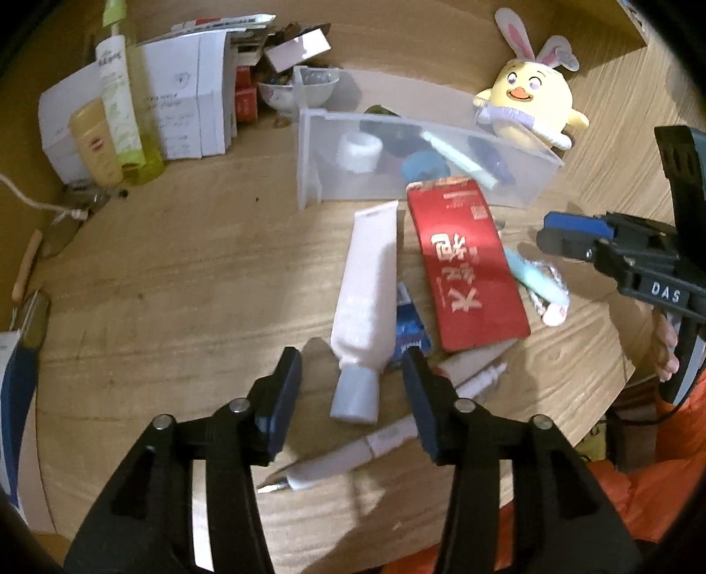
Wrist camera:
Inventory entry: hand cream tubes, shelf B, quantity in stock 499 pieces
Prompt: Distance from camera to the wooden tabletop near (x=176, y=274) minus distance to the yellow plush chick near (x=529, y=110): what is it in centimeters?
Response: approximately -13.8cm

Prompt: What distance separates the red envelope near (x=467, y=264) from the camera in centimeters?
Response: approximately 15.5cm

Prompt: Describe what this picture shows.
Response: A cluttered tabletop holds a white tube, a red packet, pens, a storage bin, bottles and a yellow chick toy with bunny ears, with black gripper jaws in the foreground.

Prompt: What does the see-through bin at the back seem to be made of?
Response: Clear plastic

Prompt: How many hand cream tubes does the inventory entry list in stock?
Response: 499 pieces

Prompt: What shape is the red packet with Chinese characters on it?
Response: Rectangular

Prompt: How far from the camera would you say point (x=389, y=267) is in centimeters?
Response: approximately 15.5cm

